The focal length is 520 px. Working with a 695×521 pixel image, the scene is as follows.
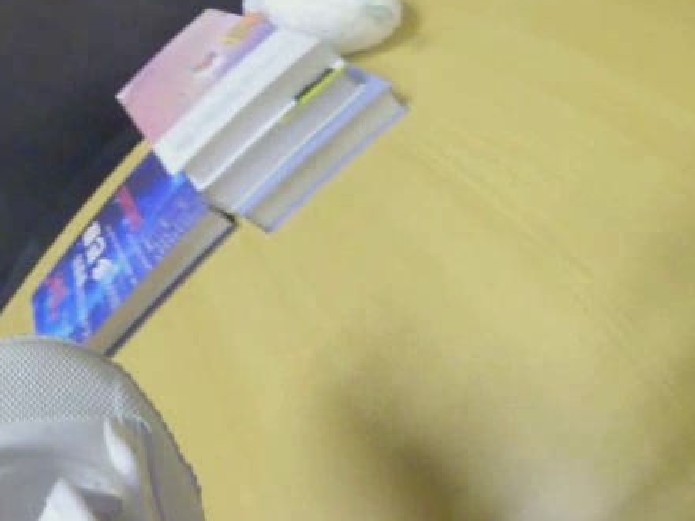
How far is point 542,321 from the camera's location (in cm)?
28.6

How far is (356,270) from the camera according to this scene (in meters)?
0.37

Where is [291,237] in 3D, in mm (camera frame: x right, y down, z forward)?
(-43, -21, 414)

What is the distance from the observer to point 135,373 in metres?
0.42

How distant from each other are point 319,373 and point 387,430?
0.221 feet

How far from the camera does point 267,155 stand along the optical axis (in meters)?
0.40

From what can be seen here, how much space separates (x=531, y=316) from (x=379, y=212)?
5.68 inches

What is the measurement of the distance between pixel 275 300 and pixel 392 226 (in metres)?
0.11

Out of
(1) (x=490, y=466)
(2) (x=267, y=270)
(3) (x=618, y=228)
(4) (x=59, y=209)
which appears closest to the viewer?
(1) (x=490, y=466)

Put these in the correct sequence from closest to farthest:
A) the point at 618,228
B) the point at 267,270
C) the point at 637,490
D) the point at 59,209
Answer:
the point at 637,490 → the point at 618,228 → the point at 267,270 → the point at 59,209

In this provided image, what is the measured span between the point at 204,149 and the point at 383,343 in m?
0.20

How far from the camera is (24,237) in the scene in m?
0.72

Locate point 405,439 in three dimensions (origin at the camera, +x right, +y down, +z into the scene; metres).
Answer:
(0.037, 0.114, 0.281)

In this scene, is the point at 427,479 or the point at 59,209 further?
the point at 59,209

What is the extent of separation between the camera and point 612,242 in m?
0.29

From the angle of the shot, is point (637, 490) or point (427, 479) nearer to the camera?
point (637, 490)

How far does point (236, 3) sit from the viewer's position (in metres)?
0.67

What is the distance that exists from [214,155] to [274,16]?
17.9cm

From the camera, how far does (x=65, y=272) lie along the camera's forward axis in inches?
20.19

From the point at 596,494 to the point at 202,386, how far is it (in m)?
0.29

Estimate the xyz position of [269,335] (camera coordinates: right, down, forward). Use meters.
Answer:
(-0.057, 0.062, 0.370)

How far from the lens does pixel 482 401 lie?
275 mm

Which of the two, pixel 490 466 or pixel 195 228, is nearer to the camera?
pixel 490 466
